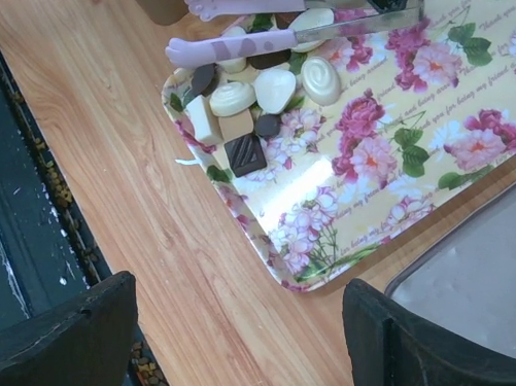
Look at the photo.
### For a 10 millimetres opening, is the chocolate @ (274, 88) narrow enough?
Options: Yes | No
No

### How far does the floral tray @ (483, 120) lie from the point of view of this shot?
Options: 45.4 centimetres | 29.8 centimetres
29.8 centimetres

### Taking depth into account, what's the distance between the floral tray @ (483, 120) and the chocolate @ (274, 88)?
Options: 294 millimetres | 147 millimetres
147 millimetres

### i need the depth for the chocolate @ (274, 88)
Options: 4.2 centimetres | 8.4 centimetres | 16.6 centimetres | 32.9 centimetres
32.9 centimetres

